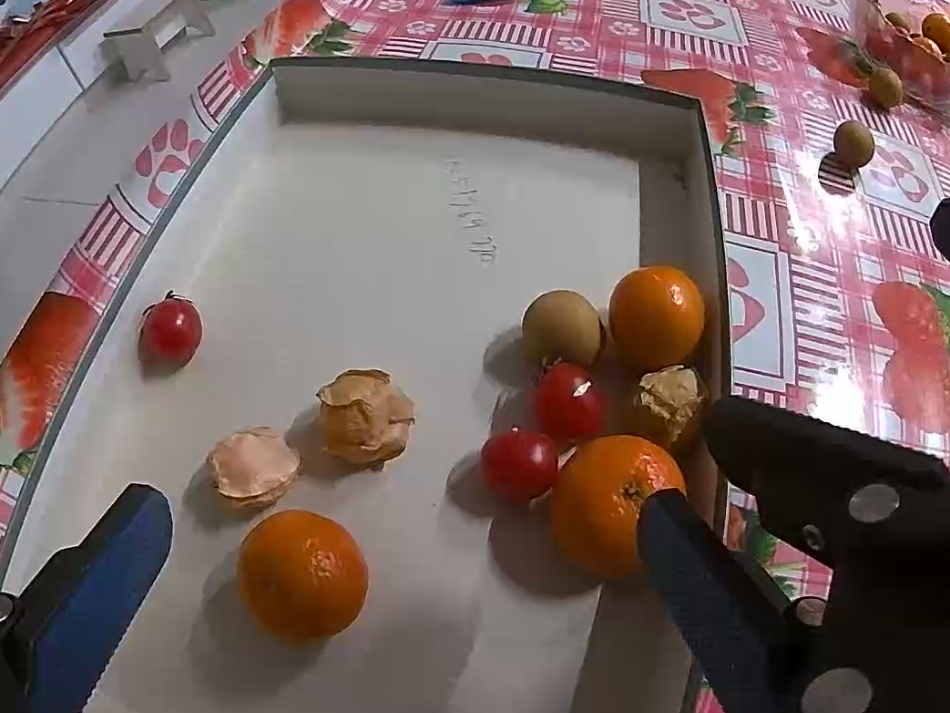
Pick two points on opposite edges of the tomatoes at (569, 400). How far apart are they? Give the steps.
Actual span ~ 2.1 cm
Endpoints: (533, 411), (600, 392)
Span in pixels = sqrt((600 - 533)**2 + (411 - 392)**2) = 70 px
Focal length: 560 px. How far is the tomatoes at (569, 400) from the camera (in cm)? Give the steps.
Distance from the camera = focal length * actual span / span in pixels = 560 * 2.1 / 70 = 16.8 cm
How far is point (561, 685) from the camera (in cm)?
13.5
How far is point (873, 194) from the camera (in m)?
0.210
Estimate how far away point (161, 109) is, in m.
1.303
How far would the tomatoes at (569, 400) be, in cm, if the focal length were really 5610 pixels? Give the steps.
Distance from the camera = focal length * actual span / span in pixels = 5610 * 2.1 / 70 = 168.3 cm
